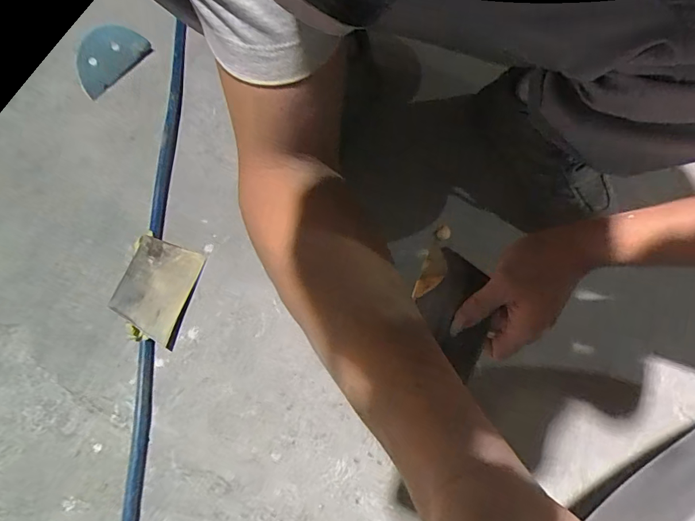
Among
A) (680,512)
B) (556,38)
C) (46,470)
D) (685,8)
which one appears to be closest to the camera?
(680,512)

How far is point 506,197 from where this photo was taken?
0.564 metres

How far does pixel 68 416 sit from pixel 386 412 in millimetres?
407

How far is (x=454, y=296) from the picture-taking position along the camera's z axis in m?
0.400

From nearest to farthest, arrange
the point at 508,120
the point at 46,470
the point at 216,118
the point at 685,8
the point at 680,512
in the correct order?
1. the point at 680,512
2. the point at 685,8
3. the point at 46,470
4. the point at 508,120
5. the point at 216,118

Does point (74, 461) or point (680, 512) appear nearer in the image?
point (680, 512)

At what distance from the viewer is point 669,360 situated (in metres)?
0.505

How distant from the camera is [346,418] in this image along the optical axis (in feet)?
1.537

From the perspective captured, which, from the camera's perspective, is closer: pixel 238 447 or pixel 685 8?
pixel 685 8

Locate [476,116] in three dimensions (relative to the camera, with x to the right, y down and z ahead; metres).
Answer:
(0.176, -0.196, 0.593)

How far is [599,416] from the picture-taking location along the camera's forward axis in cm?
48.0

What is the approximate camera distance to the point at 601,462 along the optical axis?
1.513 feet

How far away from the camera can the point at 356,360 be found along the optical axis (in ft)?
0.715

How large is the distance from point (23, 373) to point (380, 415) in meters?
0.444

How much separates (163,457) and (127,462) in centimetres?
3.7

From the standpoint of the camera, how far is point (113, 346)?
491mm

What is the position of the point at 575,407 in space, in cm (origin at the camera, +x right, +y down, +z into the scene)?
(25.4, 16.4, 48.6)

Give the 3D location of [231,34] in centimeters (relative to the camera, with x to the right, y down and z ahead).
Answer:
(-6.4, -12.5, 24.0)

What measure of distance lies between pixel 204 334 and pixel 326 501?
22.0 cm

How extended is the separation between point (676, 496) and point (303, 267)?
9.08 inches

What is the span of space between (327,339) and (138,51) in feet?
2.048

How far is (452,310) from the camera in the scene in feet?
1.303

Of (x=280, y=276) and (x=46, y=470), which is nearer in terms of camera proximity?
(x=280, y=276)
